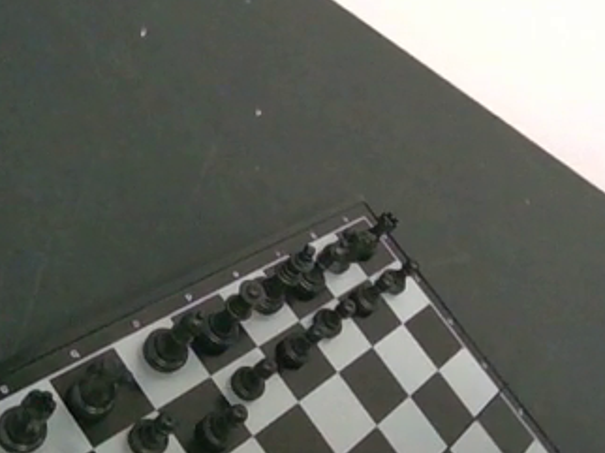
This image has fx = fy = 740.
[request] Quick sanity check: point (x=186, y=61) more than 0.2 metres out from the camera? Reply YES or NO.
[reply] YES.
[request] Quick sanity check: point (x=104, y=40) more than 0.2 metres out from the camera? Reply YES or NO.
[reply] YES.
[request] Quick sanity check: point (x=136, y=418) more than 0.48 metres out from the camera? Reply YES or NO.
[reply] NO.
